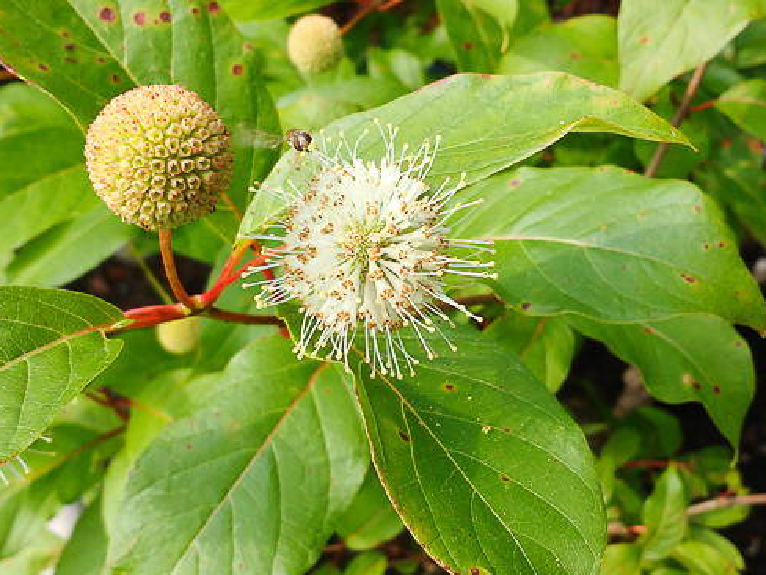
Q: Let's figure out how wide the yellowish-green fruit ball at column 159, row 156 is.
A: ~0.8 inches
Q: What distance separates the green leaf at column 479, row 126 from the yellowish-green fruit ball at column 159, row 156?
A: ~1.8 inches
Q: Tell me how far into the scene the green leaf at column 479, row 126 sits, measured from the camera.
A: ~4.7 inches
